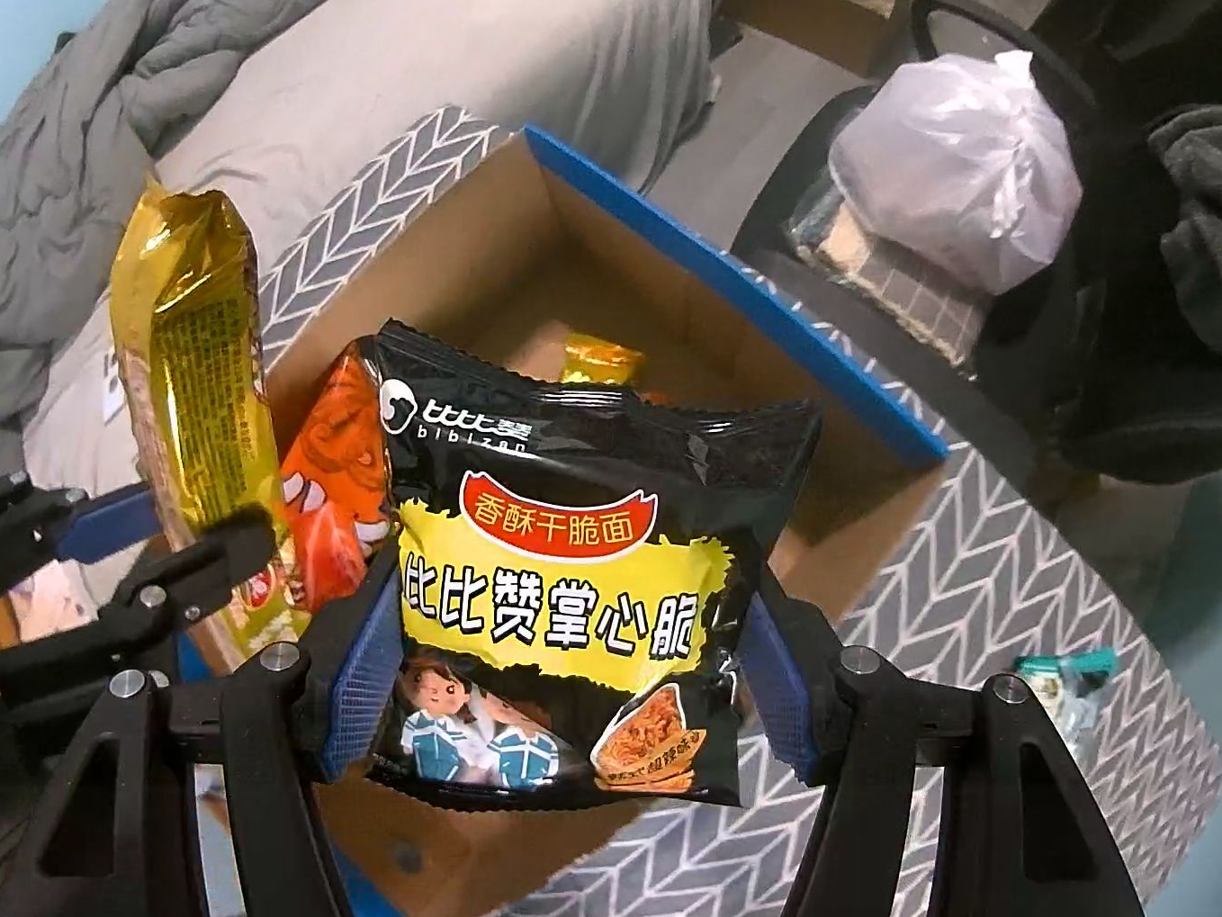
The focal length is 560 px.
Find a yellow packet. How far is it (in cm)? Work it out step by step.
Position in the image: (603, 364)
Edge pixels: (563, 356), (634, 374)
Size in pixels = √((634 − 563)² + (374 − 356)²) = 73 px
Physical size ≈ 3.7 cm
Depth = focal length × physical size ÷ size in pixels = 560 × 3.7 ÷ 73 = 28.4 cm
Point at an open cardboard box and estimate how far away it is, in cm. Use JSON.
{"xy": [666, 296], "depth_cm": 25.5}
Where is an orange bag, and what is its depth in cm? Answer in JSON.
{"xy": [333, 476], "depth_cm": 22.7}
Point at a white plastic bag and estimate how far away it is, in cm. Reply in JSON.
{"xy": [963, 170], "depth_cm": 36.5}
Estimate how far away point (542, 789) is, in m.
0.101
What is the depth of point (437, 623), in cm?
9.9
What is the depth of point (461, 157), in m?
0.356
